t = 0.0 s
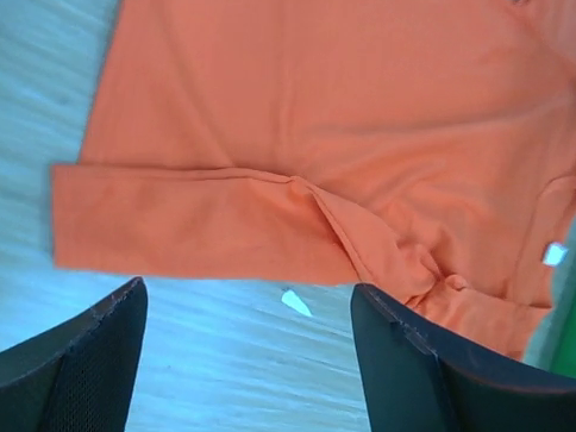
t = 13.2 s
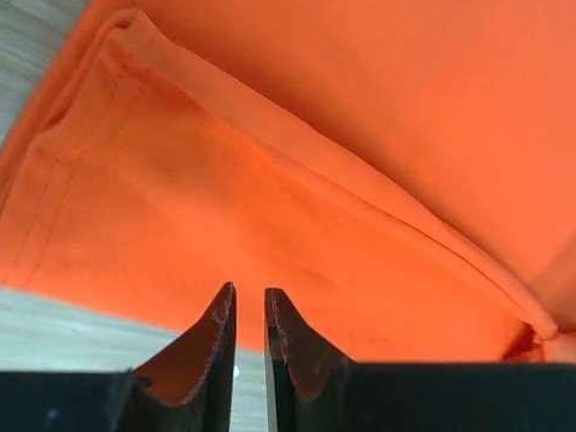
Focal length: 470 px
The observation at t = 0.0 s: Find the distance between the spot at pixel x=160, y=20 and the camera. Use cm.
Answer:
32.2 cm
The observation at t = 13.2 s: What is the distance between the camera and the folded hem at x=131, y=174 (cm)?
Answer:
16.8 cm
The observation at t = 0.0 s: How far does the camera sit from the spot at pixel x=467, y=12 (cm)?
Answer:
46.8 cm
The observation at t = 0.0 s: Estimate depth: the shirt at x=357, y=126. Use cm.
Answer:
41.3 cm
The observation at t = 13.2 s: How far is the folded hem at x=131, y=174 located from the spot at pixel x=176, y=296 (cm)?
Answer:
6.5 cm
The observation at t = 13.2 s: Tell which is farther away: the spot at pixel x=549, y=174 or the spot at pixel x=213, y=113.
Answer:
The spot at pixel x=549, y=174
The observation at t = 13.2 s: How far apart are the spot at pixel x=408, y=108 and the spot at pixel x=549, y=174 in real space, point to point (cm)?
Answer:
13.1 cm
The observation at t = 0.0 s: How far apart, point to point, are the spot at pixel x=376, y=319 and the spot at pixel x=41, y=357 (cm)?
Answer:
7.9 cm
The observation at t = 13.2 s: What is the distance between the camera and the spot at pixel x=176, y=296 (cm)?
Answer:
20.7 cm
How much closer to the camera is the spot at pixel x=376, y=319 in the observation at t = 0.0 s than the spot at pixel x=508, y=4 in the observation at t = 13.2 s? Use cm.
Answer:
8.4 cm
